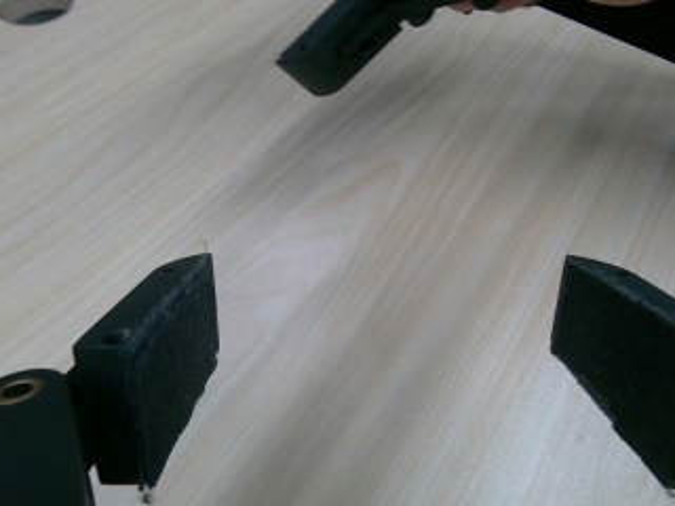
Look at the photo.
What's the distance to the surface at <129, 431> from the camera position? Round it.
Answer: 7 cm
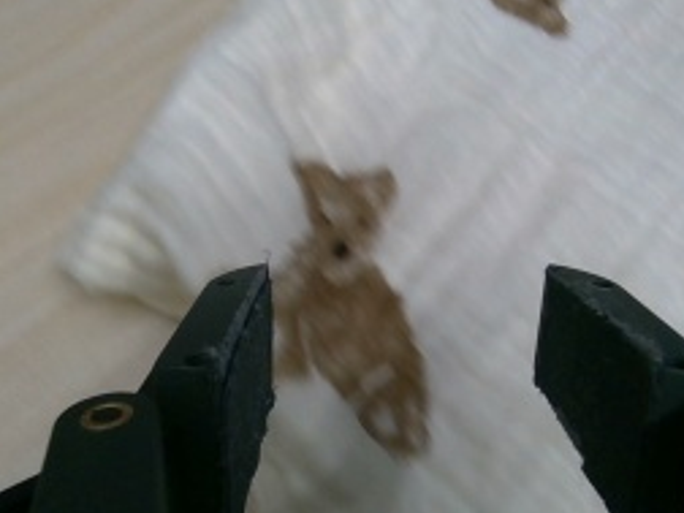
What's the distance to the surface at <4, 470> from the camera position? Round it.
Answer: 14 cm
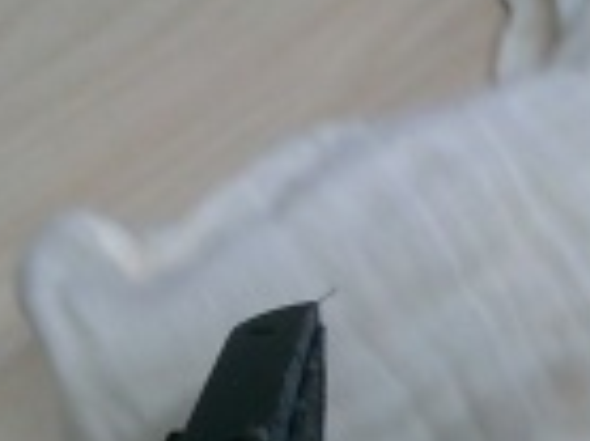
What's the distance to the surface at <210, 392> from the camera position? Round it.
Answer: 8 cm
